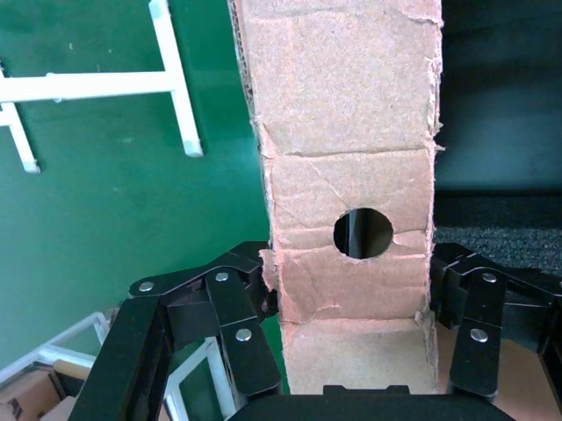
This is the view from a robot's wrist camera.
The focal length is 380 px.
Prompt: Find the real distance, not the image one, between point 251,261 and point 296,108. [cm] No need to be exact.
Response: Close to 6 centimetres.

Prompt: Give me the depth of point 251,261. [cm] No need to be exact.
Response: It's about 14 centimetres away.

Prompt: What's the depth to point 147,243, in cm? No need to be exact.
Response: Its depth is about 186 centimetres.

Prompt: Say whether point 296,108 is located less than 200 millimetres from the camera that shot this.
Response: Yes.

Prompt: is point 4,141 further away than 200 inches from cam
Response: No.

